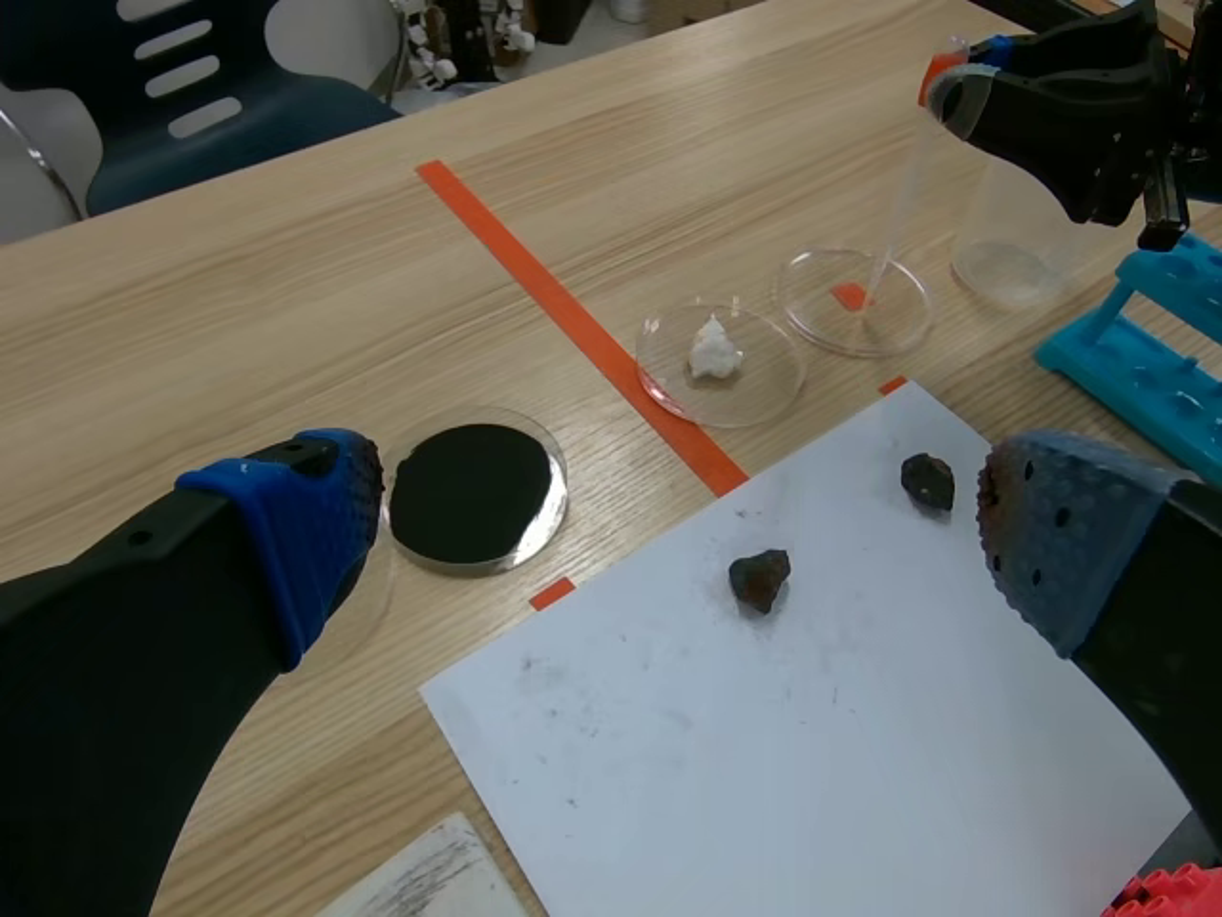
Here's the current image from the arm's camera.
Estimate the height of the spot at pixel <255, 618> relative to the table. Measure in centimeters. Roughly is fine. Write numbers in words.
Twenty-two centimetres
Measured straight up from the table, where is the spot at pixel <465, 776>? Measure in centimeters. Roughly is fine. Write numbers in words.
Zero centimetres
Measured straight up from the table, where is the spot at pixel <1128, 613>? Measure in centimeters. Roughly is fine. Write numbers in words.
Twenty-two centimetres
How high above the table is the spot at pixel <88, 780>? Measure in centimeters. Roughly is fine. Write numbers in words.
Twenty-three centimetres
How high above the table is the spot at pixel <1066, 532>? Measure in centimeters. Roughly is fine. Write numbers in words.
Twenty-two centimetres
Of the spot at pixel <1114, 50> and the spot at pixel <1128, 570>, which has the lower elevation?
The spot at pixel <1114, 50>
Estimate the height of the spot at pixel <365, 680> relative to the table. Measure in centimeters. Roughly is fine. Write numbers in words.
Zero centimetres
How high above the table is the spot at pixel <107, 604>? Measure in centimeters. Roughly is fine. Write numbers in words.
Twenty-four centimetres
